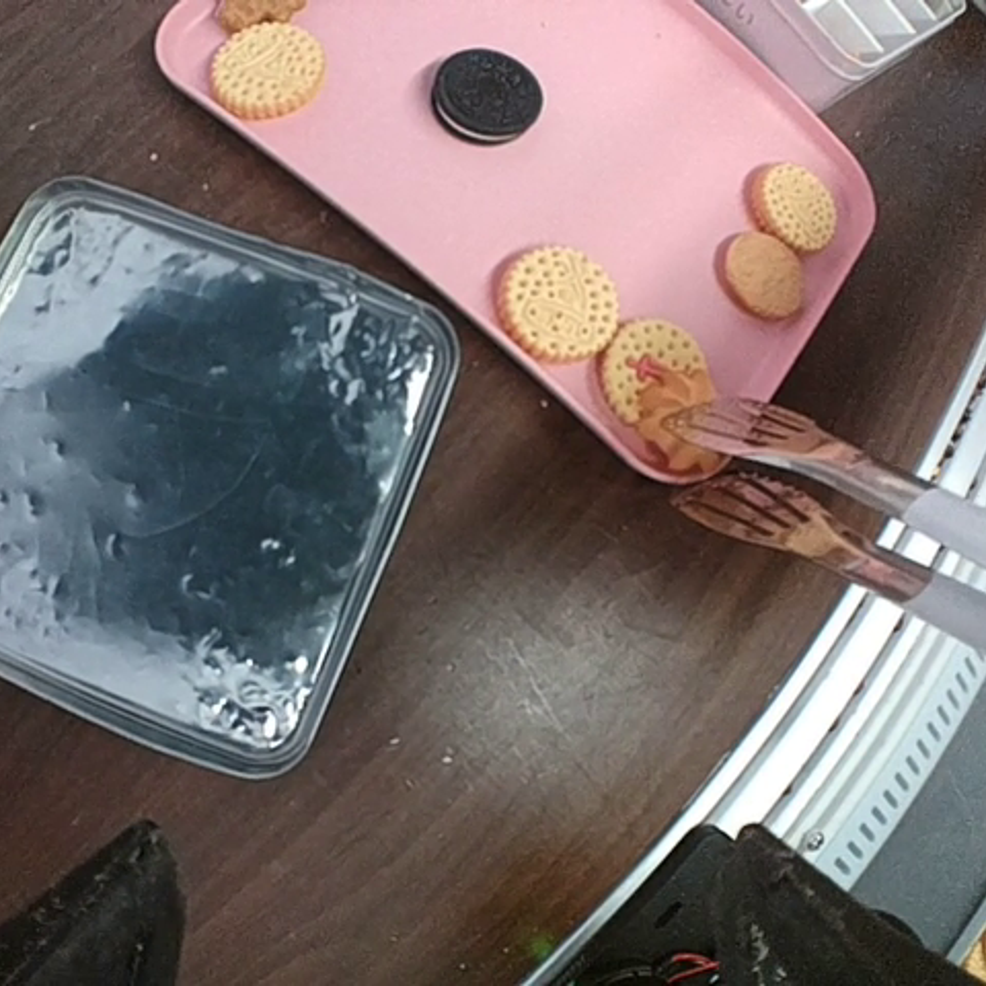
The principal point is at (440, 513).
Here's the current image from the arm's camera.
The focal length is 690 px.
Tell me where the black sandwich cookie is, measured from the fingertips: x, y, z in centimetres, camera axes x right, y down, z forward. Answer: (1.7, -22.7, 15.6)
